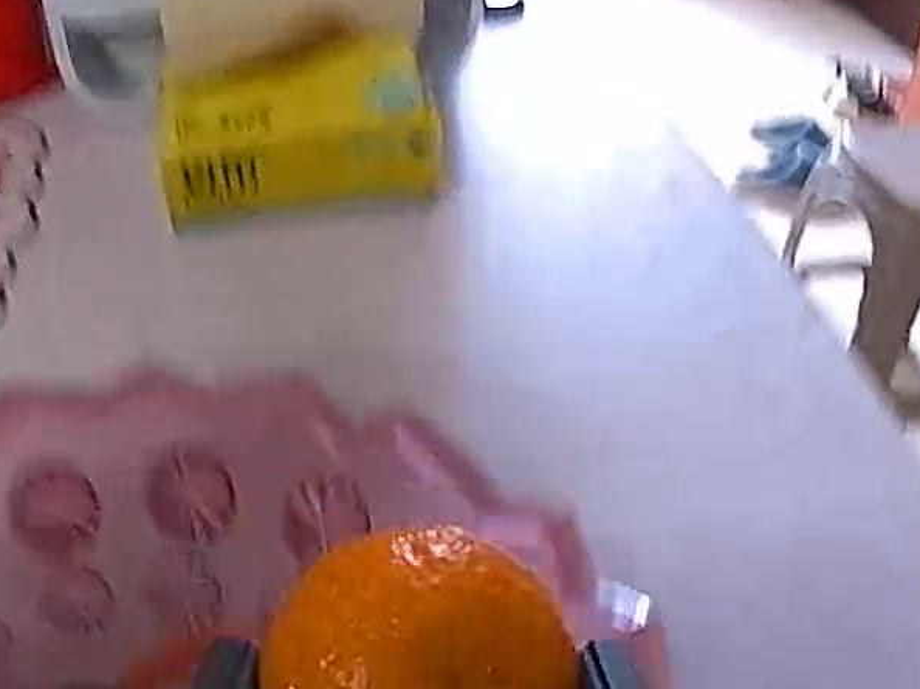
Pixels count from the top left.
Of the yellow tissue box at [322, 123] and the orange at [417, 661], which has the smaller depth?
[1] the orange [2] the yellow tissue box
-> 1
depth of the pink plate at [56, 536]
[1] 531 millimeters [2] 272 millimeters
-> 2
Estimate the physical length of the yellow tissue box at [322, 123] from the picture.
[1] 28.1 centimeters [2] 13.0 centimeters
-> 2
